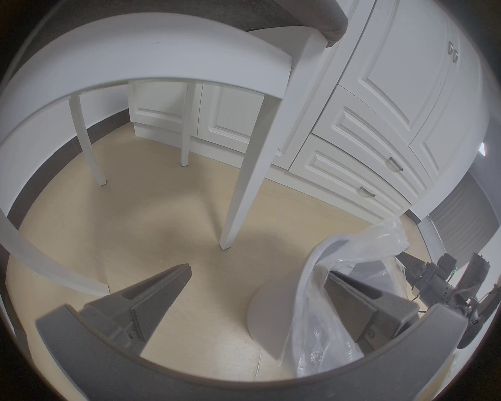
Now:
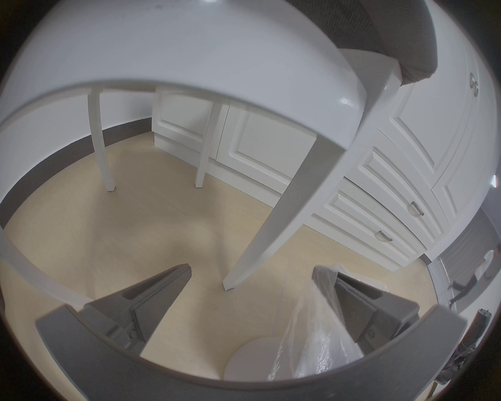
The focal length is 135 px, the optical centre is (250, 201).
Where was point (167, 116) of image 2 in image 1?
[144, 104]
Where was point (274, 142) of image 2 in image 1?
[249, 111]
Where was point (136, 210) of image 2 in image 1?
[130, 196]
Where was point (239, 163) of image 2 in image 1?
[220, 136]
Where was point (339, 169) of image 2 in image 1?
[282, 114]
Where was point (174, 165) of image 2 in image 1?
[158, 149]
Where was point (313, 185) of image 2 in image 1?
[266, 129]
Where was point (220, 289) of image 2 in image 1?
[217, 249]
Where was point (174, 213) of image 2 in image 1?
[166, 192]
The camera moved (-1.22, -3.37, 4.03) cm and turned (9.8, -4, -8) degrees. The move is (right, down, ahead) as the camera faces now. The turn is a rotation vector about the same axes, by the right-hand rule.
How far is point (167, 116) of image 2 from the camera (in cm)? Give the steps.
Same point in image 1: (144, 104)
Lens distortion: too large to triangulate
Depth ≈ 46.9 cm
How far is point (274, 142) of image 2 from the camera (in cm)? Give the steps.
Same point in image 1: (249, 111)
Lens distortion: too large to triangulate
Depth ≈ 41.0 cm
